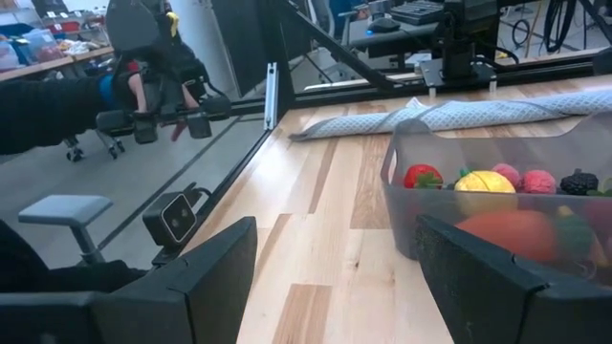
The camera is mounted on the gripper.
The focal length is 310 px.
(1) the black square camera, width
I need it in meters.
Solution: Approx. 0.050 meters
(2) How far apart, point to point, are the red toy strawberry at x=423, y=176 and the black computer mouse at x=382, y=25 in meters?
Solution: Approx. 0.827 meters
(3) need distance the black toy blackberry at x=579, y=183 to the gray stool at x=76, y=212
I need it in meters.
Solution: Approx. 0.832 meters
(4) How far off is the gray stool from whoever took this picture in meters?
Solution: Approx. 0.653 meters
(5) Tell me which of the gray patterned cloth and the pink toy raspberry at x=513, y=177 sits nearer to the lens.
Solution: The pink toy raspberry
